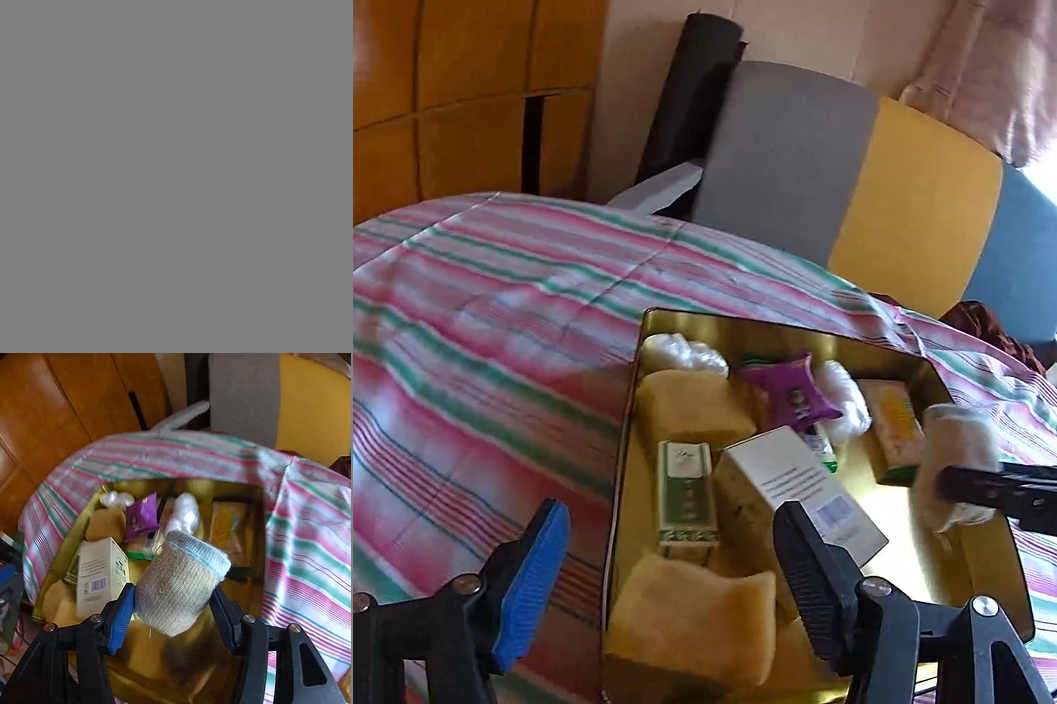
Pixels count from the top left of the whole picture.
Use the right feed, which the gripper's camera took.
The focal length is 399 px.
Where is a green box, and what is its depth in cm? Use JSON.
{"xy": [685, 491], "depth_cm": 21.8}
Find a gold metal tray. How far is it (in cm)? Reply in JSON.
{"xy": [990, 569], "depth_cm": 20.6}
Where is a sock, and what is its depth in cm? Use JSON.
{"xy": [958, 453], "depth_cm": 18.4}
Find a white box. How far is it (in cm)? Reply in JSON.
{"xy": [809, 491], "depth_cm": 20.2}
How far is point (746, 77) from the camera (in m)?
0.76
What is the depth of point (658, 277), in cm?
43.9
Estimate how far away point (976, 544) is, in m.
0.23
